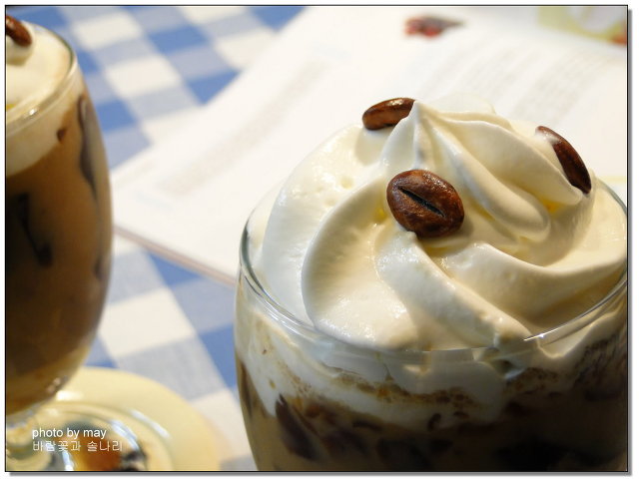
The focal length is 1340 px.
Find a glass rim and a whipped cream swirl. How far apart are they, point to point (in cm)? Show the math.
Glass rim: pixel (418, 355), depth ≈ 22.0 cm
Whipped cream swirl: pixel (450, 274), depth ≈ 22.8 cm
Offset in the image plane ≈ 1.4 cm
Depth offset = 22.8 − 22.0 = 0.8 cm
Total distance = √(offset in the image plane² + depth offset²) = √(1.4² + 0.8²) = 1.6 cm
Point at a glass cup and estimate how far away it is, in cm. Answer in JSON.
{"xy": [53, 253], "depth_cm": 30.4}
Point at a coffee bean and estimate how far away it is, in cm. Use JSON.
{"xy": [424, 204], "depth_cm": 22.4}
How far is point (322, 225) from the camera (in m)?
0.23
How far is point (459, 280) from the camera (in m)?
0.23
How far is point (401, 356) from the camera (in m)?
0.22
